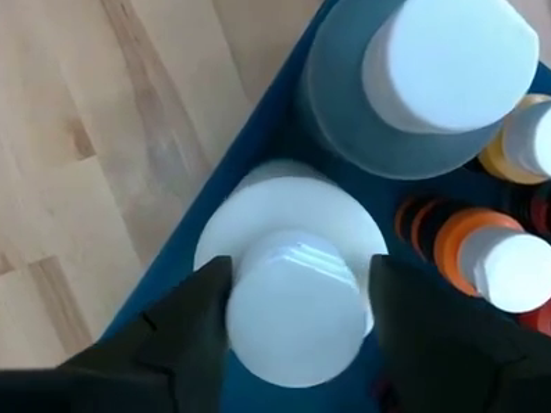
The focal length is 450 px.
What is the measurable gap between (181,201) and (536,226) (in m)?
0.178

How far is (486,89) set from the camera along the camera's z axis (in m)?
0.080

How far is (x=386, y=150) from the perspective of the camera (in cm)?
10.7

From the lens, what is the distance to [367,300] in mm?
112

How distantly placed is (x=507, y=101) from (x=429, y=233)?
122mm

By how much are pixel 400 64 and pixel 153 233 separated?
0.647 feet

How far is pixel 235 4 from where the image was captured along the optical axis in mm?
234

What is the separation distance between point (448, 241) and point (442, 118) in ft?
0.350

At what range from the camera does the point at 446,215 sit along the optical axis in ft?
0.624

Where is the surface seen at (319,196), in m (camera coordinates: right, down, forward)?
(0.011, -0.003, 0.112)

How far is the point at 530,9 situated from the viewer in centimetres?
23.5

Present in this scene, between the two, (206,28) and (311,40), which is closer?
(311,40)

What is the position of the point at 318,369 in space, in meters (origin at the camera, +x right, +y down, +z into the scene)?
(0.008, 0.032, 0.090)

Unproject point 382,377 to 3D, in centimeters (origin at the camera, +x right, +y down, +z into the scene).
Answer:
(6.1, 9.8, 26.0)

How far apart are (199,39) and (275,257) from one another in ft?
0.596

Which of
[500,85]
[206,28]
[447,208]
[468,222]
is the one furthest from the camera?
[206,28]

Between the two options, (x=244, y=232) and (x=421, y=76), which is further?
(x=244, y=232)

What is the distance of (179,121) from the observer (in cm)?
24.3

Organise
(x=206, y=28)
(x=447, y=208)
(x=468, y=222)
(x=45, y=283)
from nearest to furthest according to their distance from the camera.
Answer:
(x=468, y=222) < (x=447, y=208) < (x=206, y=28) < (x=45, y=283)

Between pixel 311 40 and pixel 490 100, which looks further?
pixel 311 40

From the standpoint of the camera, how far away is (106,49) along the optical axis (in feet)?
0.778

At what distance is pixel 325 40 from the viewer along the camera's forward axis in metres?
0.107

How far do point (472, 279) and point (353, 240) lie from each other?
0.072 metres
